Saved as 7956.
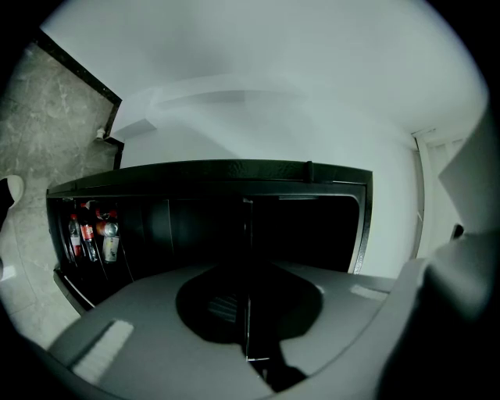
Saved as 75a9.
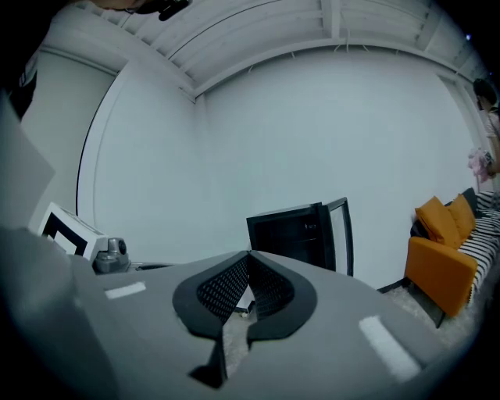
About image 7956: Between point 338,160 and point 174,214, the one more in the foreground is point 174,214.
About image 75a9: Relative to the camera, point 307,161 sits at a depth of 881 mm.
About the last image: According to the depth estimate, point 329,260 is 433 mm from the camera.
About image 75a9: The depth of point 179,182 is 1004 mm.
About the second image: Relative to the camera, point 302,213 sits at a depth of 538 mm.
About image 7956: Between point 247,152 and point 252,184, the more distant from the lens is point 247,152.
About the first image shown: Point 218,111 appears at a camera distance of 504 mm.
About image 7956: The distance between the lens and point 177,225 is 408 mm.
